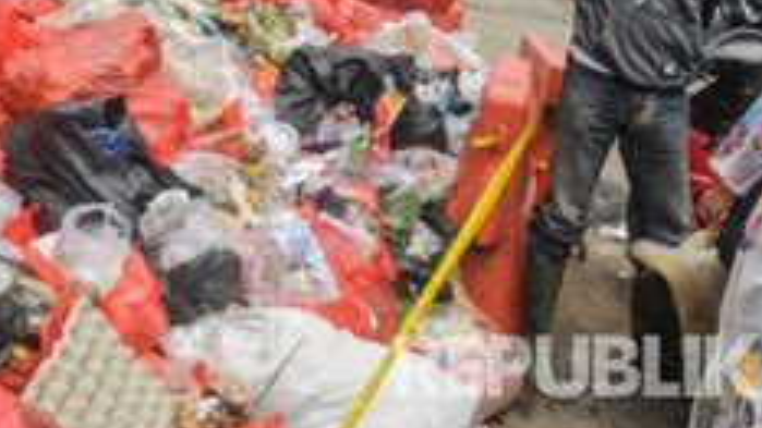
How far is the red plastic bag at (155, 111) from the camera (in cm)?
404.3
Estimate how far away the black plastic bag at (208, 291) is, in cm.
304.3
